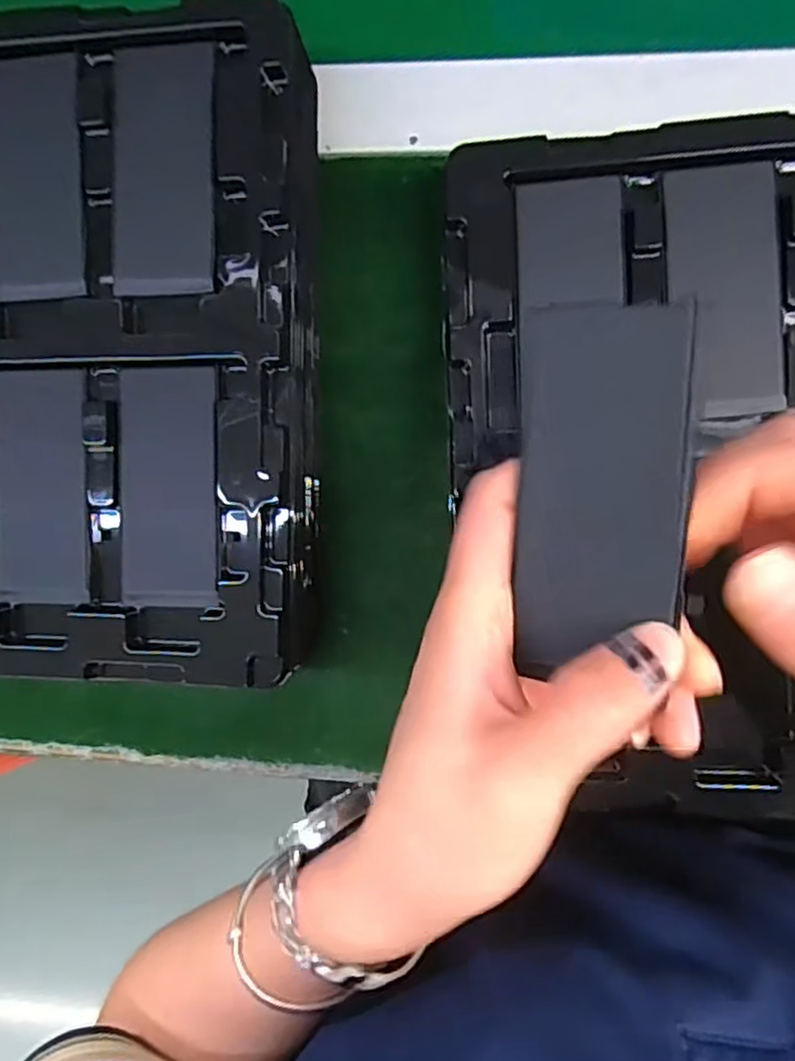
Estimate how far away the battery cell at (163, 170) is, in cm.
27.8
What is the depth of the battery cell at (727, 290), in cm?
26.9
